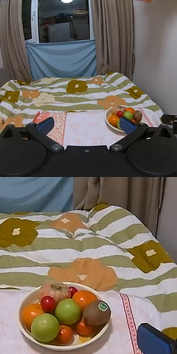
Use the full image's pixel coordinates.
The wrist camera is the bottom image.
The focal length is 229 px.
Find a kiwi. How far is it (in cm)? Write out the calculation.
Pixel: (96, 313)
Edge pixels: (84, 323), (108, 305)
Span in the image = sqrt((108 - 84)**2 + (323 - 305)**2) = 30 px
Actual span ~ 5.9 cm
Depth = focal length * actual span / span in the image = 229 * 5.9 / 30 = 45.0 cm
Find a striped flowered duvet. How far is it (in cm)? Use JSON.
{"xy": [14, 254], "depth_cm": 104.1}
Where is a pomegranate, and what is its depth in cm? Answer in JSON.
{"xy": [54, 291], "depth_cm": 47.7}
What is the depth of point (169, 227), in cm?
137.5
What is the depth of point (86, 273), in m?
0.935
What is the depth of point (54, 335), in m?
0.399
